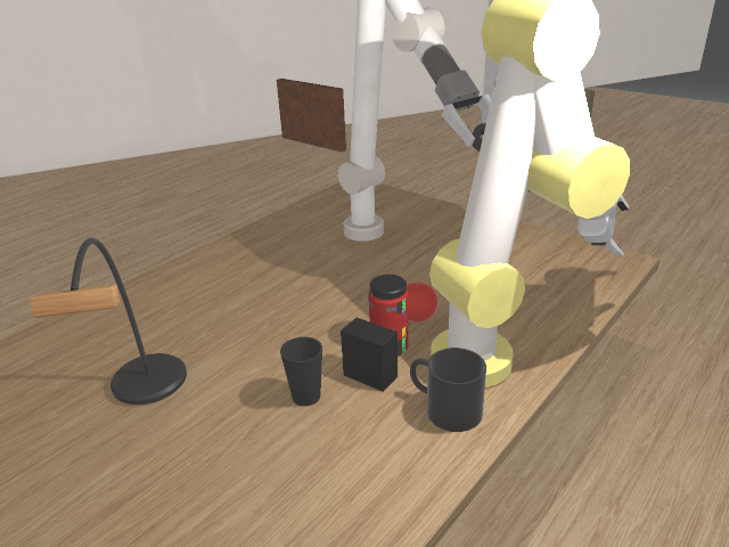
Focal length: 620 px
Report the depth value at the jar at (390, 307).

103.1 cm

In terms of distance from the camera, by what margin does the spot at pixel (355, 156) exceed the cup at (303, 372)?

45.1 cm

Is the spot at pixel (400, 296) at a shallower depth than the mug at (450, 397)? Write 1 for yes and 0 for no.

0

depth from camera for the spot at pixel (590, 154)

79.8 cm

distance from the spot at pixel (590, 154) to the box at (369, 353)?

44.5 cm

Calculate the distance from the jar at (390, 307) to the mug at (450, 397).

20.0 cm

